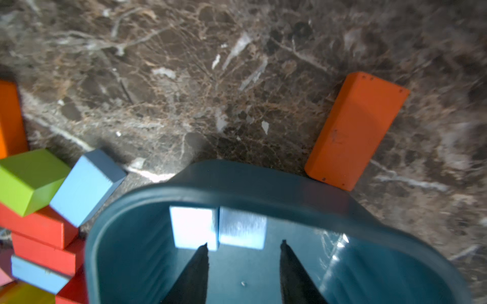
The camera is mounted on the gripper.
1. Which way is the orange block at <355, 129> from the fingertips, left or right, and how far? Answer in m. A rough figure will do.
0.06 metres to the right.
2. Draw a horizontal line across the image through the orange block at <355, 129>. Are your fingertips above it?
No.
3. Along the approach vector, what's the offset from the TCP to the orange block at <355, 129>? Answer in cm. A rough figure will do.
~3 centimetres.
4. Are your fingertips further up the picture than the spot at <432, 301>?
Yes.
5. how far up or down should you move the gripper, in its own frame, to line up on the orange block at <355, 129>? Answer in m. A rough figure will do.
0.06 metres up.
